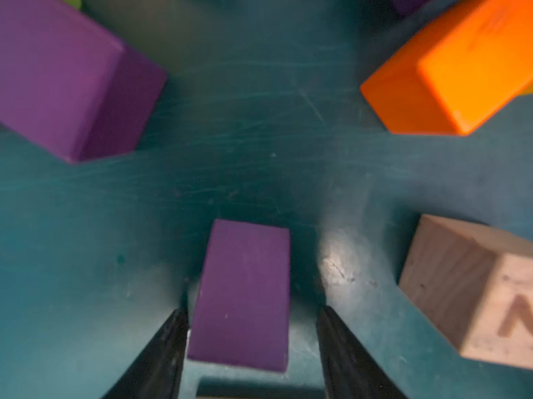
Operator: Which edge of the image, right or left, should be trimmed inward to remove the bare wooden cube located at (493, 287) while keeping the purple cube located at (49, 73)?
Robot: Right
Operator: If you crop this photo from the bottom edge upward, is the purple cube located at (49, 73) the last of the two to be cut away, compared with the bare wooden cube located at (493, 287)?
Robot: Yes
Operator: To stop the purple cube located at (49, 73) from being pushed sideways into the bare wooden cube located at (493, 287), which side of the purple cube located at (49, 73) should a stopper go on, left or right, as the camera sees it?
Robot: Right
